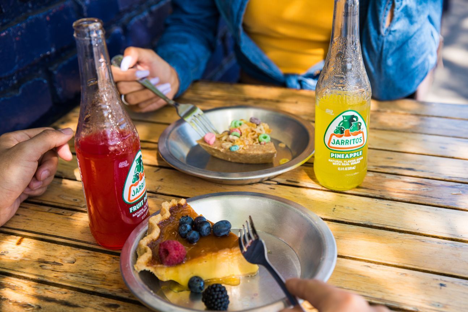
Measured from the camera, the farther of the glass soda bottle @ (106, 145) and the fork @ (181, 108) is the fork.
In camera coordinates, the metal plate @ (233, 172) has a depth of 76.8 cm.
The estimated width of the glass soda bottle @ (106, 145) is 5.9 cm.
Comparing how far the slice of flan pie @ (197, 253) and the slice of pie with cereal @ (241, 143) are from the camera, the farther is the slice of pie with cereal.
The slice of pie with cereal @ (241, 143) and the fork @ (181, 108) are 12.2 cm apart.
